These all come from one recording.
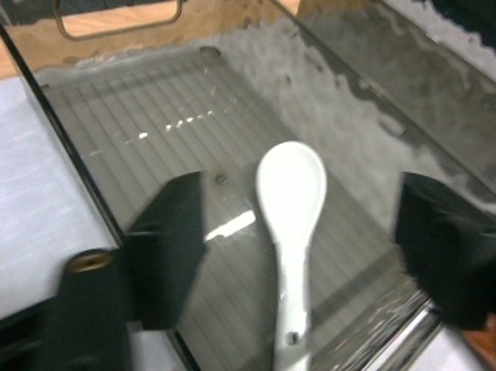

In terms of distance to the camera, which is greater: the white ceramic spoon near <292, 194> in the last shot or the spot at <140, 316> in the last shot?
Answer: The white ceramic spoon near <292, 194> in the last shot lies farther out.
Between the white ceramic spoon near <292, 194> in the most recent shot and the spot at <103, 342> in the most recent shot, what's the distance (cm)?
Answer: Close to 15.6cm.
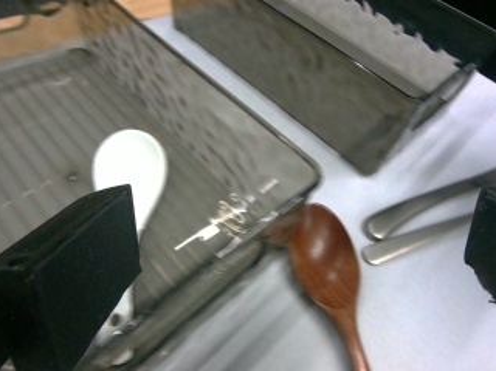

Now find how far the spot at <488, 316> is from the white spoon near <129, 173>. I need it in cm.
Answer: They're about 24.1cm apart.
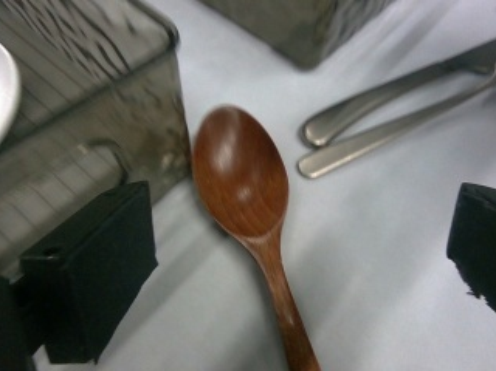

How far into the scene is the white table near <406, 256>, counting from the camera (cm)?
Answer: Maybe 15.2cm.
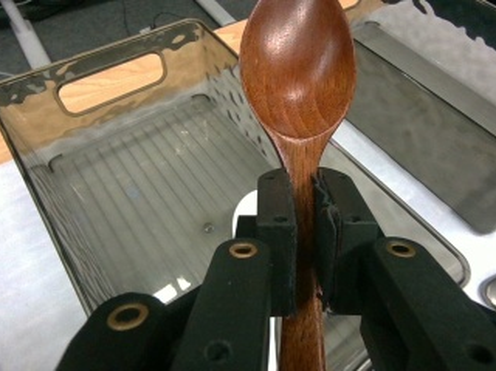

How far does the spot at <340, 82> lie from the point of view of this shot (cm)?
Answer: Estimated at 9.7cm.
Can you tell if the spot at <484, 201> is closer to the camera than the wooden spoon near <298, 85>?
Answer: Nope
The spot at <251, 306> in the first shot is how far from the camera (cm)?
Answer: It's about 17.9cm away.
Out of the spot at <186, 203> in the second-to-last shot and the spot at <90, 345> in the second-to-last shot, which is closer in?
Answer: The spot at <90, 345> in the second-to-last shot, by the look of it.
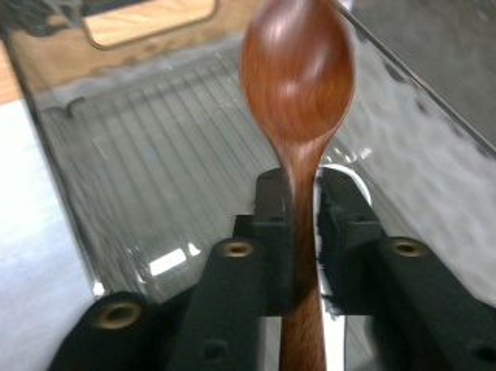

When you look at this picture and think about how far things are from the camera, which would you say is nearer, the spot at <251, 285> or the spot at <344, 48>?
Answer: The spot at <251, 285> is nearer.
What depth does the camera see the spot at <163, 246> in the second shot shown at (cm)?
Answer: 20.6cm or so.
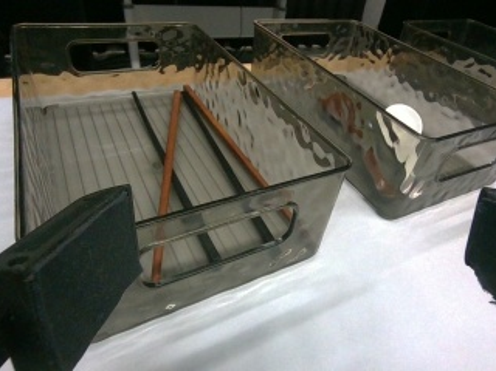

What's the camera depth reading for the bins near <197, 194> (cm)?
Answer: 26.2cm.
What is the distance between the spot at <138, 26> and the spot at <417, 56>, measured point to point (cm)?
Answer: Somewhere around 29.4cm.
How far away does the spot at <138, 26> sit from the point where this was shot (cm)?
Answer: Maybe 32.6cm.
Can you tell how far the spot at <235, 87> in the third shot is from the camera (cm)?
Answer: Around 19.5cm.
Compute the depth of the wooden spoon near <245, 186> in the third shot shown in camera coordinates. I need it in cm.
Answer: The depth is 15.0cm.
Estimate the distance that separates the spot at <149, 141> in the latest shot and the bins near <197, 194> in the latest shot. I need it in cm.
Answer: Approximately 8.3cm.
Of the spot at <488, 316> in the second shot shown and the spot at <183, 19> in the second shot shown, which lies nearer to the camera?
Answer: Should be the spot at <488, 316> in the second shot shown.
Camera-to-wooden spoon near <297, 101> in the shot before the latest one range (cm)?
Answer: 9.8cm from the camera.
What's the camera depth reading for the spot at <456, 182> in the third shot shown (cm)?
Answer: Somewhere near 17.1cm.
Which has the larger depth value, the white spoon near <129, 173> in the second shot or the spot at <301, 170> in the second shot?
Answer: My answer is the white spoon near <129, 173> in the second shot.
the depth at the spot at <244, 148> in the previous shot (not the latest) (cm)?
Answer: 21.5cm or so.
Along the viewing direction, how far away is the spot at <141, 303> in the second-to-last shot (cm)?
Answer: I'd estimate 6.5cm.
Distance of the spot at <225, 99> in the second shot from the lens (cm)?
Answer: Its depth is about 18.4cm.
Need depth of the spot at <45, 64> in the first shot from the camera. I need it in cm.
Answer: About 23.1cm.
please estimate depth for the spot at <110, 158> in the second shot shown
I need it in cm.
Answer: That's 21.2cm.
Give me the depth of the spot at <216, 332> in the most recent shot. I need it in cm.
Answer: It's 18.1cm away.
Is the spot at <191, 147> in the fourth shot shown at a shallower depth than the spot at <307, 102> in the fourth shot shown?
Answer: Nope
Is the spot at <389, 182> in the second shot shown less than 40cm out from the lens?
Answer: Yep
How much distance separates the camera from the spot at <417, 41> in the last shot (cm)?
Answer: Maybe 45.1cm.
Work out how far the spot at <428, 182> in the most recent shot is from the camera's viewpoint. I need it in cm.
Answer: Looks like 24.4cm.
